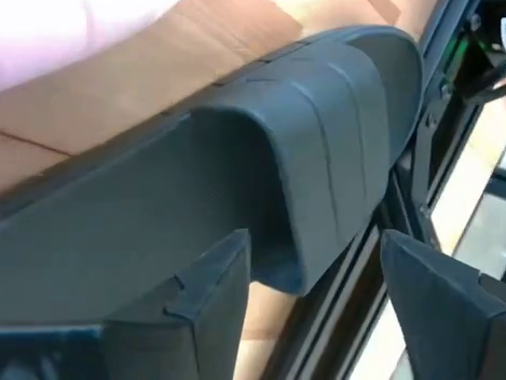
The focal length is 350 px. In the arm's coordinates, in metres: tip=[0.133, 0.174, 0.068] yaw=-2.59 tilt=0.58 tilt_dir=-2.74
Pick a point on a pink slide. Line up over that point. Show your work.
Pink slide: pixel (21, 32)
Spot straight below the gripper: (214, 155)
Gap right in the picture ≈ -0.067 m
Gap up in the picture ≈ 0.060 m
Picture right, in the arm's axes = (cos(yaw), sin(yaw)) = (cos(-2.59), sin(-2.59)) = (-0.852, -0.524)
Picture up, in the arm's axes = (-sin(yaw), cos(yaw)) = (0.524, -0.852)
Move = gap right · picture right + gap up · picture up = -0.067 · (-0.852, -0.524) + 0.060 · (0.524, -0.852) = (0.089, -0.016) m
Goal = tip + move = (0.133, 0.174) + (0.089, -0.016) = (0.222, 0.158) m
Length of the move = √(0.089² + (-0.016)²) = 0.090 m
Lined up to begin with (within 0.02 m)? 0.090 ≥ 0.02, so no
